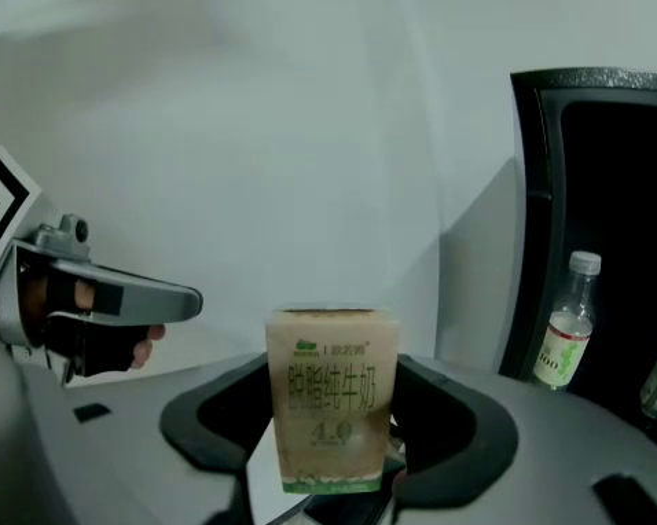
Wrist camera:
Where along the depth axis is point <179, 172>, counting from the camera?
0.241 meters
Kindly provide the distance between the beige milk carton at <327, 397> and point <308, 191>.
0.370 meters
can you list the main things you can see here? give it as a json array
["beige milk carton", "black gripper jaws", "clear bottle with white cap", "silver and black handheld device", "hand", "black-framed compartment", "white wall"]
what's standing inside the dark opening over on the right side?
a clear bottle with a white cap
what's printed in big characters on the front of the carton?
dark chinese characters
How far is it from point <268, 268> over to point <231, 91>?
0.306 meters
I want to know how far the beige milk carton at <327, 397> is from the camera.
0.076 meters
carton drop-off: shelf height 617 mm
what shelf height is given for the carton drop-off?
the shelf height for the carton drop-off is 617 mm.
